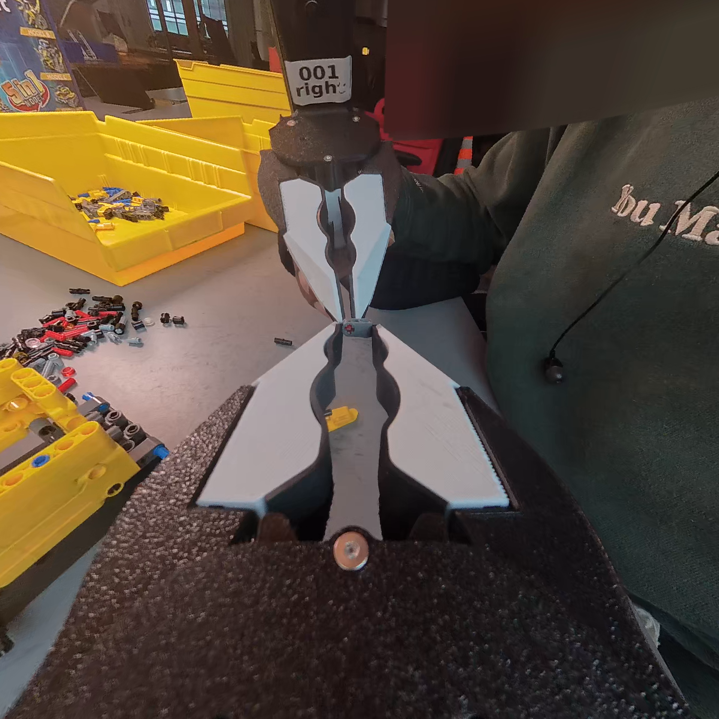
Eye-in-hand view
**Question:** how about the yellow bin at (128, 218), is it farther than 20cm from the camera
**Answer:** Yes.

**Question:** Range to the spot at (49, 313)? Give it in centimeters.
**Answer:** 27.3cm.

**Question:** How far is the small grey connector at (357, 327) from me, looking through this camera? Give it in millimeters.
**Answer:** 148mm.

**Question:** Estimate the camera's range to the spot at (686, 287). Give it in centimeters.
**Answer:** 14.8cm.

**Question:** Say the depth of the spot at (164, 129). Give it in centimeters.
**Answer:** 42.0cm.

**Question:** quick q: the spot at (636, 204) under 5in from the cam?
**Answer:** No.

